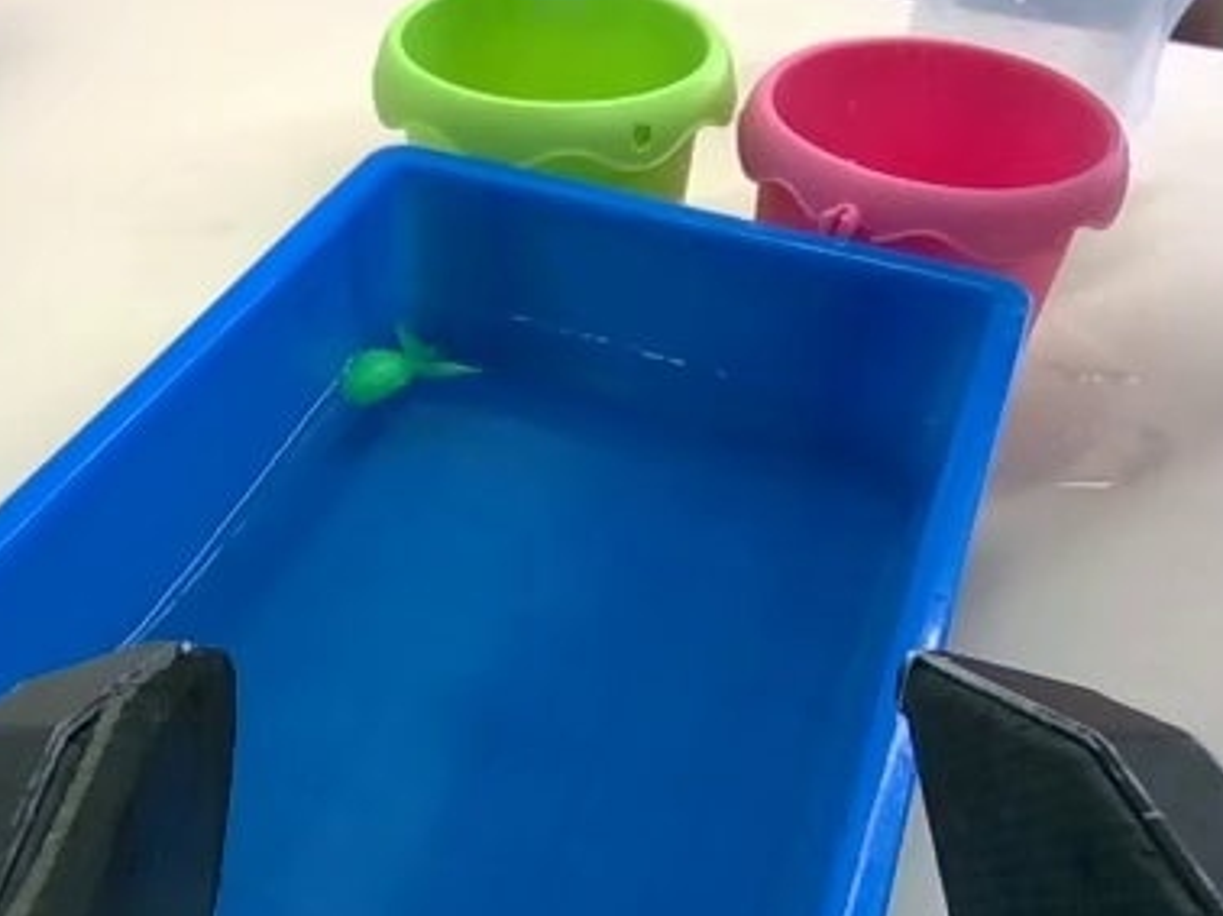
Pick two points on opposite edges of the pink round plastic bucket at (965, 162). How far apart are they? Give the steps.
Real size ≈ 11.5 cm
Edge pixels: (751, 95), (1119, 210)
Size in pixels = sqrt((1119 - 751)^2 + (210 - 95)^2) = 386 px
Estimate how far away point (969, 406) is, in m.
0.31
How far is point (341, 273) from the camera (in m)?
0.37
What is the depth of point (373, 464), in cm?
37.5
